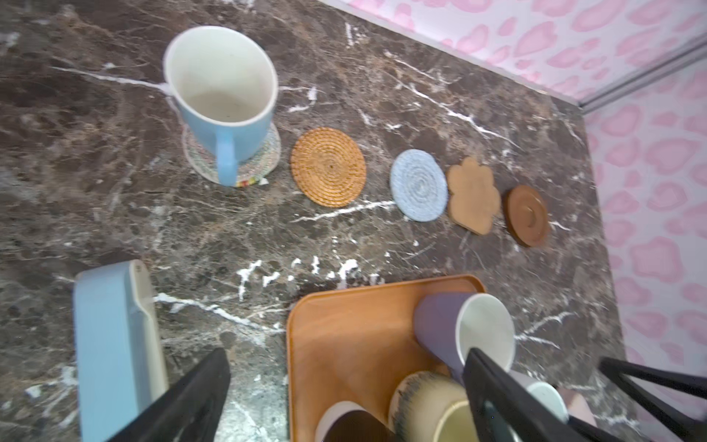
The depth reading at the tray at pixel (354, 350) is 308 millimetres.
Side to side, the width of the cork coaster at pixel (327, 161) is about 105 millimetres.
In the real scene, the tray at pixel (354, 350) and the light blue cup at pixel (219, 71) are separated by 322 millimetres, point to point.
